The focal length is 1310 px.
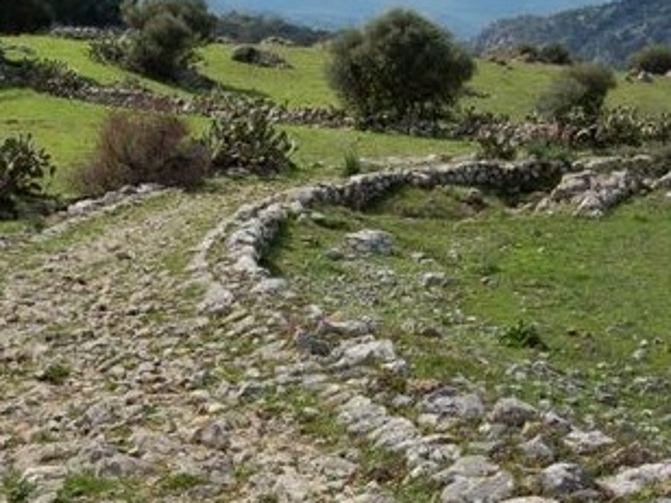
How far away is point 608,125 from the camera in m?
51.8

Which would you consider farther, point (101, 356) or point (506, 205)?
point (506, 205)

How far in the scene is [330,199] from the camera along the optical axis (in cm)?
3300

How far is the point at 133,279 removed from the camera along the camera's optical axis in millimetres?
22002

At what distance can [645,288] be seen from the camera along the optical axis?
986 inches

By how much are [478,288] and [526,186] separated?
57.3 ft

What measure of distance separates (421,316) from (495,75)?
5299 cm

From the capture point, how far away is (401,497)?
34.6 ft

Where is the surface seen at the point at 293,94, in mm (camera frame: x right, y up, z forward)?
(-2010, 7381, 61927)

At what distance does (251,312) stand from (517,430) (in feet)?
21.8

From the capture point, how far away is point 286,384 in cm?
1427

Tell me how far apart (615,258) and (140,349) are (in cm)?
1451

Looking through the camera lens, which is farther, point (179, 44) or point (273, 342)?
point (179, 44)

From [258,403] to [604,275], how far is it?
45.7 ft

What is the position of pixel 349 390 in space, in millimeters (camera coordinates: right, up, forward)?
(144, -1436, 13522)

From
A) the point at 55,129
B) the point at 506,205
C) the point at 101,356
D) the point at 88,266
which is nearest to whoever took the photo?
the point at 101,356

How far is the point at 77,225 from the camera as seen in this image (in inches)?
1130

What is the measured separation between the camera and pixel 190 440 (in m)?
12.9

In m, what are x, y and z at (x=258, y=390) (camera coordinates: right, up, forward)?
(-0.84, -1.51, 14.17)

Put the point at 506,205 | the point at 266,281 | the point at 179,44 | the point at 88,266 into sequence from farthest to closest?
the point at 179,44, the point at 506,205, the point at 88,266, the point at 266,281

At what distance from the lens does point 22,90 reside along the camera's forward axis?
183 ft

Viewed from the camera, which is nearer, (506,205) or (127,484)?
(127,484)

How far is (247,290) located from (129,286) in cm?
309
